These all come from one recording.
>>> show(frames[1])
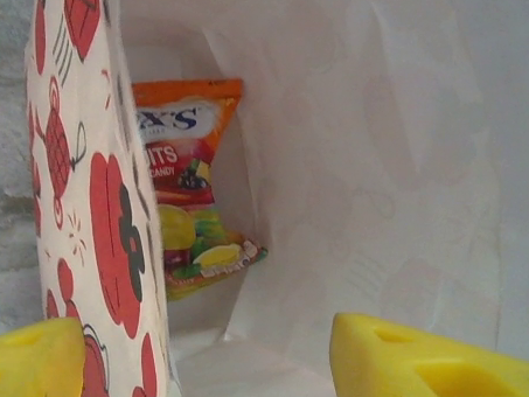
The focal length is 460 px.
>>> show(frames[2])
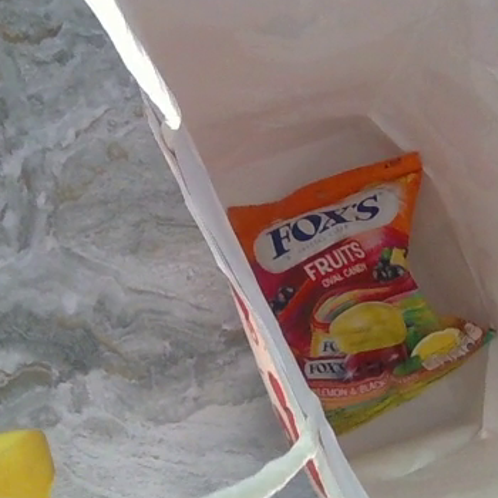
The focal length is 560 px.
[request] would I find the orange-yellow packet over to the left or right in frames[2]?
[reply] right
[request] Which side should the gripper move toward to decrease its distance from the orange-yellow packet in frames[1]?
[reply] left
